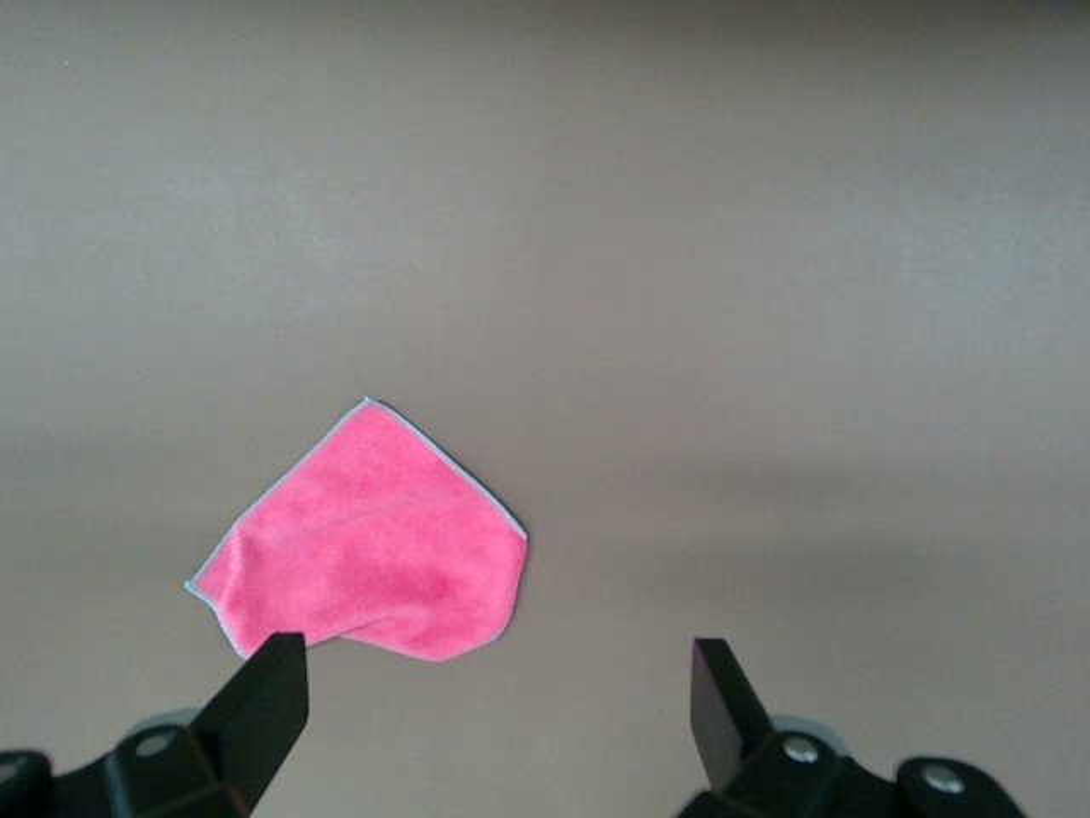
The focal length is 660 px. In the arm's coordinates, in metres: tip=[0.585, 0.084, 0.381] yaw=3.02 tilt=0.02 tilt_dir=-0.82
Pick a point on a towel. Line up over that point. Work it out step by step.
Towel: at (367, 546)
Where the gripper would land: (538, 436)
Gap right in the image: about -0.145 m
Gap up in the image: about -0.090 m
Image right, in the arm's axes = (cos(yaw), sin(yaw)) = (cos(3.02), sin(3.02)) = (-0.993, 0.121)
Image up, in the arm's axes = (-sin(yaw), cos(yaw)) = (-0.121, -0.993)
Move = gap right * image right + gap up * image up = -0.145 * (-0.993, 0.121) + (-0.090) * (-0.121, -0.993) = (0.155, 0.072) m
New position = tip + move = (0.585, 0.084) + (0.155, 0.072) = (0.740, 0.156) m
Distance to move = sqrt(0.155^2 + 0.072^2) = 0.171 m
Lined up before the move (within 0.02 m)? 0.171 >= 0.02, so no
